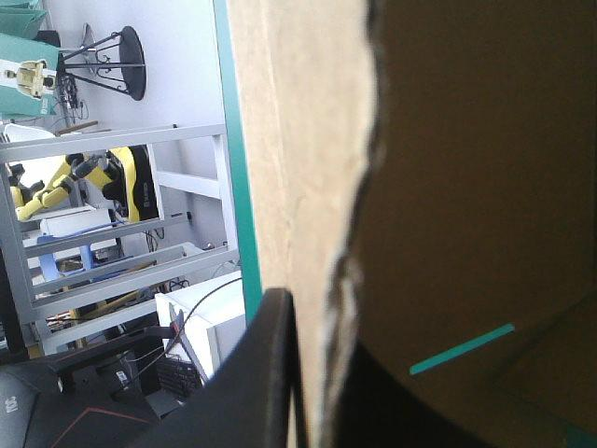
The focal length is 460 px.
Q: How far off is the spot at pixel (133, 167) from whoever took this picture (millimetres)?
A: 3527mm.
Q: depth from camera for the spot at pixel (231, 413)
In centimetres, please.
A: 6.6cm.
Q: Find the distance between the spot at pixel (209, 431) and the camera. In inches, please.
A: 2.4in.
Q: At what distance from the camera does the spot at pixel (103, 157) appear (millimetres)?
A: 4078mm.
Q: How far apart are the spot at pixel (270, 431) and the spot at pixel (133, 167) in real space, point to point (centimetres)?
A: 368.6cm.
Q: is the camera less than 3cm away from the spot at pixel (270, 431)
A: Nope.
